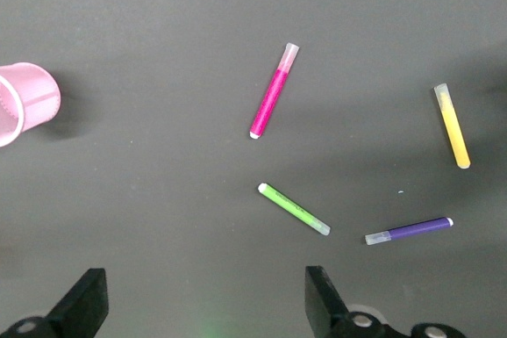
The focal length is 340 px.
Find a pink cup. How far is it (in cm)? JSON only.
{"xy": [1, 104], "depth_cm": 45.7}
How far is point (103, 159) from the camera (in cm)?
49.3
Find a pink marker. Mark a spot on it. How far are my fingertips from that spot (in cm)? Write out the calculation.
Where the fingertips would meet: pixel (207, 289), depth ≈ 16.4 cm
Pink marker: pixel (274, 91), depth ≈ 45.1 cm
Forward = object depth - fingertip depth = 45.1 - 16.4 = 28.7 cm
Right of the fingertips ≈ 7.0 cm
Down from the fingertips ≈ -15.4 cm
Distance = √(forward² + right² + down²) = √(28.7² + 7.0² + (-15.4)²) = 33.3 cm
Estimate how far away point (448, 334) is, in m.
0.094
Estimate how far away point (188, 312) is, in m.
0.590
